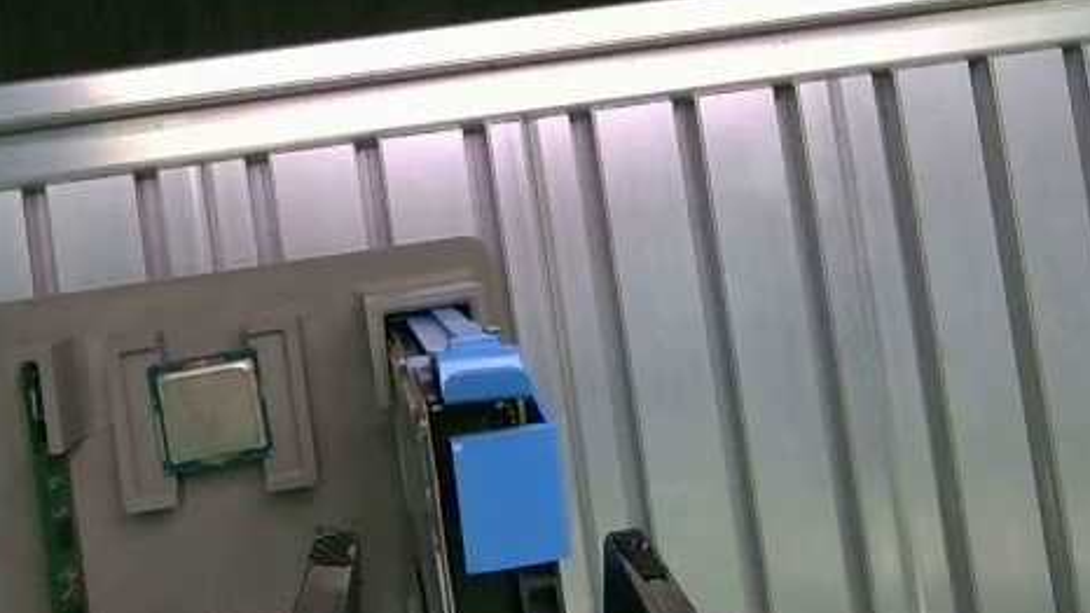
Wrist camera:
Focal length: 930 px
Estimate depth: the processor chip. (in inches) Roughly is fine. 12 inches
